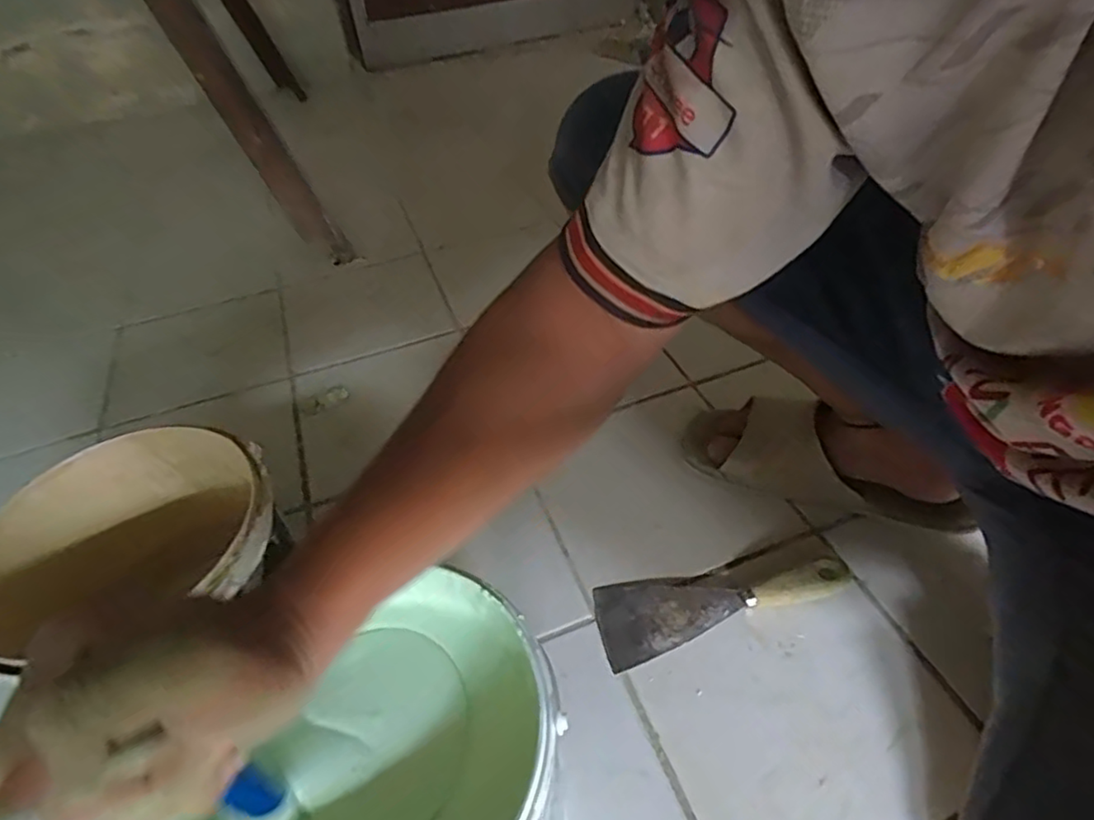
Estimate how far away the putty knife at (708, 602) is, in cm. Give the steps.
Opposite edges: (602, 646), (836, 556)
Actual span parallel to the image plane: about 20.7 cm
Span in the image = sqrt((836 - 602)^2 + (646 - 556)^2) = 251 px
Focal length: about 630 px
Distance = focal length * actual span / span in the image = 630 * 20.7 / 251 = 52.0 cm
